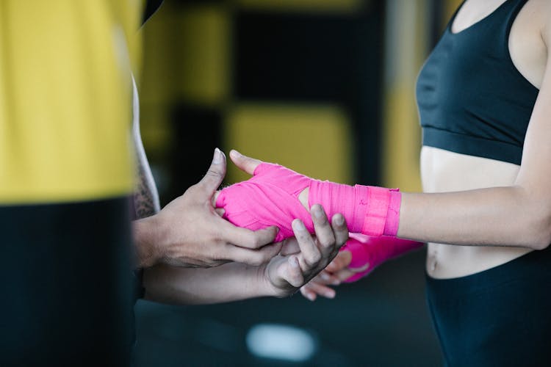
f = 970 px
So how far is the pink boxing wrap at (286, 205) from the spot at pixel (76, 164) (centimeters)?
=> 32.2 cm
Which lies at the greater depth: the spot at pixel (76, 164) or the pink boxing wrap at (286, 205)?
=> The pink boxing wrap at (286, 205)
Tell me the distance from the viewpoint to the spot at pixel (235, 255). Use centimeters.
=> 110.3 cm
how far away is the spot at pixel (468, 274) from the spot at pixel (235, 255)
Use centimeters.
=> 30.7 cm
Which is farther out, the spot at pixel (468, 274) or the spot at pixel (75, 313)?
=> The spot at pixel (468, 274)
